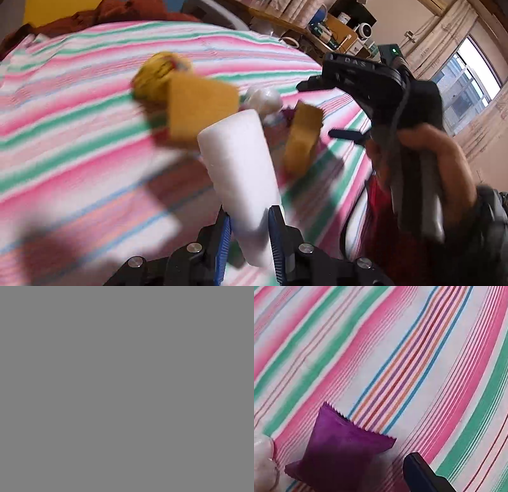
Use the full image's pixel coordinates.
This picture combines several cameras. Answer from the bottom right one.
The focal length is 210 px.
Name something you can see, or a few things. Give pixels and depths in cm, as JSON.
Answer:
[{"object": "purple packet", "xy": [342, 459], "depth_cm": 13.0}]

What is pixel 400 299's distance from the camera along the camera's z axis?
0.636 ft

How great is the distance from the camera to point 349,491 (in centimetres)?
13.1

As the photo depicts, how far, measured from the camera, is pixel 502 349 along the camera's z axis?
0.16 metres

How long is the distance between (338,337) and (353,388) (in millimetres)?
55

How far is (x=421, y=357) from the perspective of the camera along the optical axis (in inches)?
6.65

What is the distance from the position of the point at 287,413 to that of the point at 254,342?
0.11m

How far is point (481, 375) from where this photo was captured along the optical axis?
0.15 m

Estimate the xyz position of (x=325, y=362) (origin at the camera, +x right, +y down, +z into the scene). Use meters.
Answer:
(-0.049, -0.024, 0.185)

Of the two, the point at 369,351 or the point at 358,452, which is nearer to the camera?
the point at 358,452

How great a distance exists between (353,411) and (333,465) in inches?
1.86

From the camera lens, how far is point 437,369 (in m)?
0.16

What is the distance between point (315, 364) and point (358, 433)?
85 mm

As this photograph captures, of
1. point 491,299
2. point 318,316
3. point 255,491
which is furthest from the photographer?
point 318,316

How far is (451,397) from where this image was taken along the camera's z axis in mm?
152

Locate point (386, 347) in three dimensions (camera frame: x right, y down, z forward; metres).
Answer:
(0.006, -0.035, 0.176)

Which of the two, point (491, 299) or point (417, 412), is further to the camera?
point (491, 299)

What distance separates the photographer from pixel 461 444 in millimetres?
138
